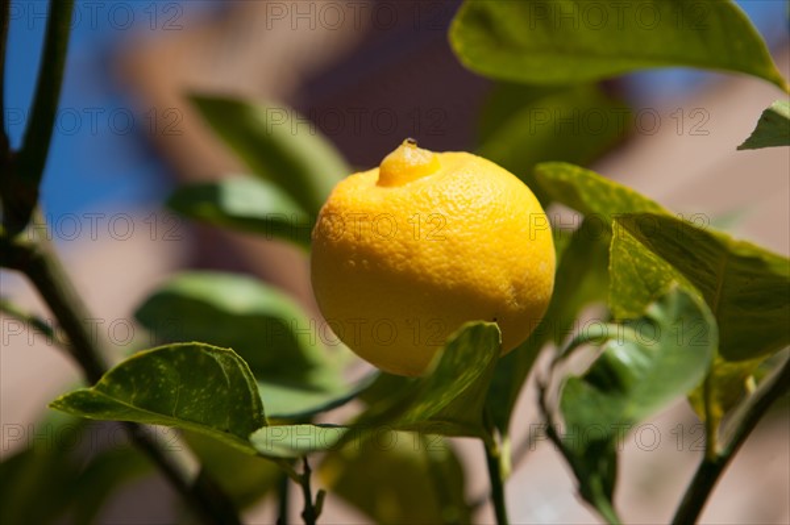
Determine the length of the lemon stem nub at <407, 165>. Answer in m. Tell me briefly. around 0.017 m
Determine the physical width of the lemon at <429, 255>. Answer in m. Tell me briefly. roughly 0.063 m
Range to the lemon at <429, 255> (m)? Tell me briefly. Around 0.388 m.
